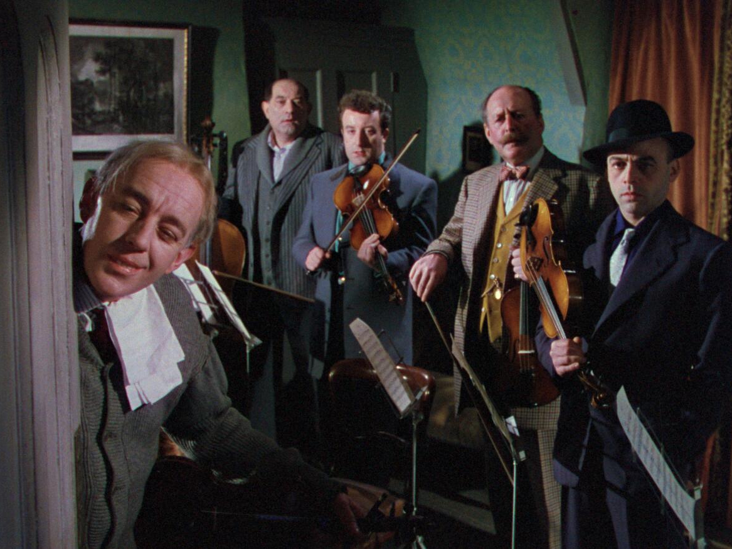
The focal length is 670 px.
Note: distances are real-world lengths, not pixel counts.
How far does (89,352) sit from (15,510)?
557 mm

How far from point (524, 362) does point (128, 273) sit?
1176 millimetres

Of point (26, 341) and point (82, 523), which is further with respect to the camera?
point (82, 523)

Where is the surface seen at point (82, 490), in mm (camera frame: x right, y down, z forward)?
(-462, 351, 1083)

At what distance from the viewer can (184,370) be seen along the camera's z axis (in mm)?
1513

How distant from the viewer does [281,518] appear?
1494 mm

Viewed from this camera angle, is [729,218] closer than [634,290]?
No

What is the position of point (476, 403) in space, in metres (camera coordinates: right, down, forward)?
(0.26, 0.30, 1.57)

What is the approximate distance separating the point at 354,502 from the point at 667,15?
2.11m

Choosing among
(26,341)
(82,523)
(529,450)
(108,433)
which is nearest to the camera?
(26,341)

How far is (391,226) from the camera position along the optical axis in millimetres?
2643

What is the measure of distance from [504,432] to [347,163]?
1805 mm

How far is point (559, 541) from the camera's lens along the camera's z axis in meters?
2.13

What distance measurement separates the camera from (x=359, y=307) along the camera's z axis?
2853 mm

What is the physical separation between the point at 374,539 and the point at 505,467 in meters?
0.39

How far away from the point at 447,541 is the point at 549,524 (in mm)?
755

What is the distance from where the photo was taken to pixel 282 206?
3270mm

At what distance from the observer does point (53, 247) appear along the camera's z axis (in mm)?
872

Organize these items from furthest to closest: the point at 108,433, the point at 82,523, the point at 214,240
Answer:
1. the point at 214,240
2. the point at 108,433
3. the point at 82,523

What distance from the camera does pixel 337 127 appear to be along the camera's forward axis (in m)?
3.93

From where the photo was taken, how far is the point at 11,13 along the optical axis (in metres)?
0.74

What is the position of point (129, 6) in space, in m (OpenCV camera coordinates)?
(-1.38, -1.56, 3.88)

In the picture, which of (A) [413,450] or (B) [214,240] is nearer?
(A) [413,450]
